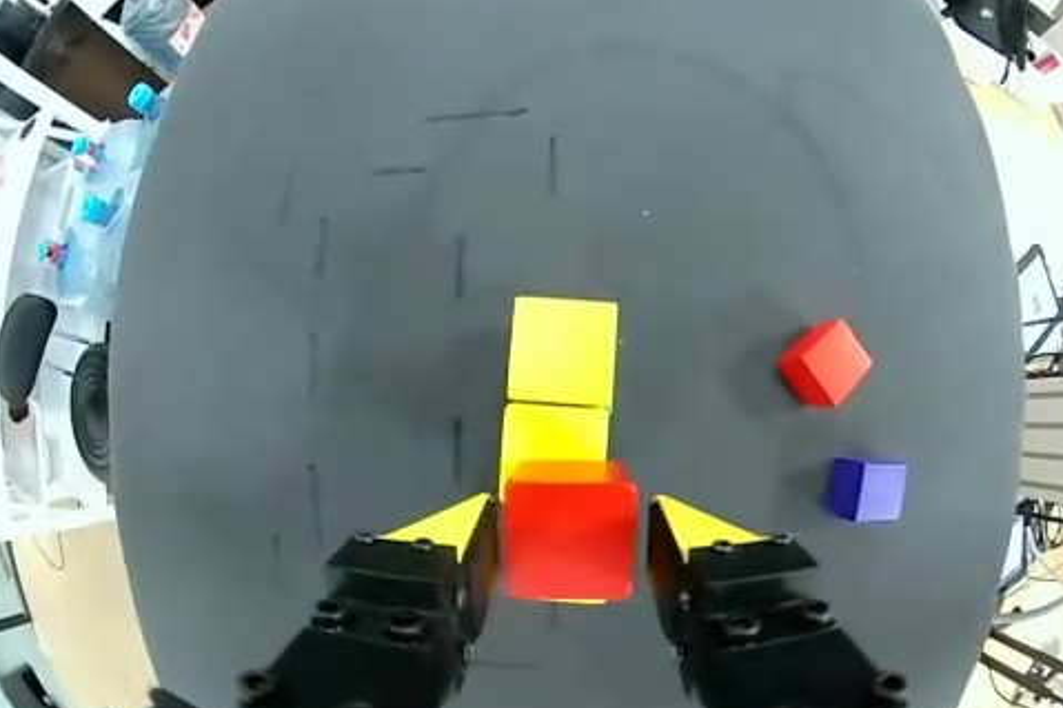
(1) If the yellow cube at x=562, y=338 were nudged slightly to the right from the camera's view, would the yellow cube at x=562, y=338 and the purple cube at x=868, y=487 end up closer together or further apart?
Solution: closer together
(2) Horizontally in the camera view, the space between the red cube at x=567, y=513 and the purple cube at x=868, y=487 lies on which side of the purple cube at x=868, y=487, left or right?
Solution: left
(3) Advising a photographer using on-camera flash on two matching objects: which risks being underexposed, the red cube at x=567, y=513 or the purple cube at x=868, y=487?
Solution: the purple cube
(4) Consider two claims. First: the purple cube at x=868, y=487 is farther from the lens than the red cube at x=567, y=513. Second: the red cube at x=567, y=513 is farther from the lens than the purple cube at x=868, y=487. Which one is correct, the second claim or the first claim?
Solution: the first claim
